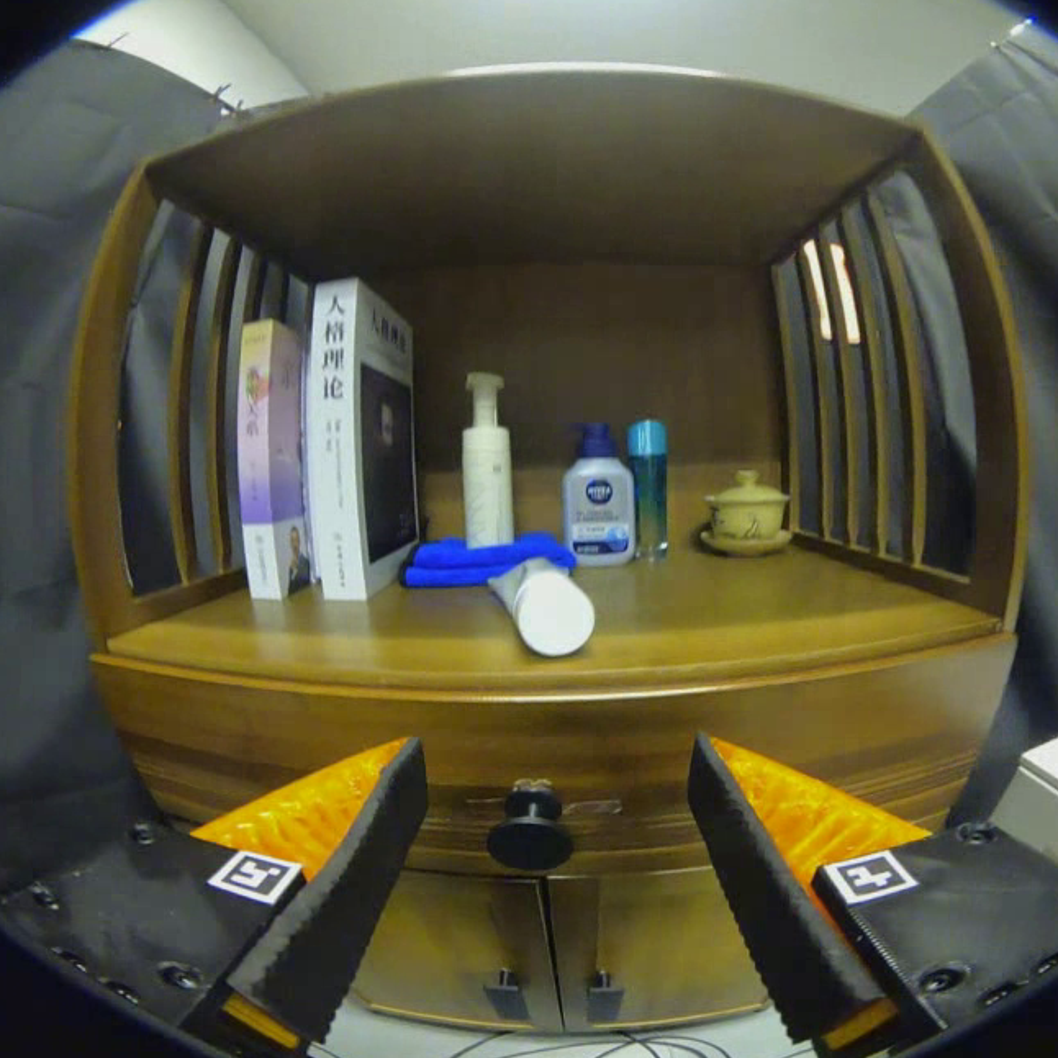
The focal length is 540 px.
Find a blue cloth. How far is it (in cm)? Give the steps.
Pixel: (451, 565)
Edges: (409, 566), (572, 553)
Span in the image = sqrt((572 - 409)^2 + (566 - 553)^2) = 164 px
True span ≈ 13.0 cm
Distance = focal length * true span / span in the image = 540 * 13.0 / 164 = 42.8 cm
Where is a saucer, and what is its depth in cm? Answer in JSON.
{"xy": [772, 544], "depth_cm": 47.1}
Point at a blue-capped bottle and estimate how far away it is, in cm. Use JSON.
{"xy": [596, 479], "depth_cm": 45.7}
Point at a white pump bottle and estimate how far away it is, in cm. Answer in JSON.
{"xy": [487, 443], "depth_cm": 46.4}
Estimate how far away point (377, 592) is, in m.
0.383
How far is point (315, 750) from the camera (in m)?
0.225
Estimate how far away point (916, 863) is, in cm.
6.1
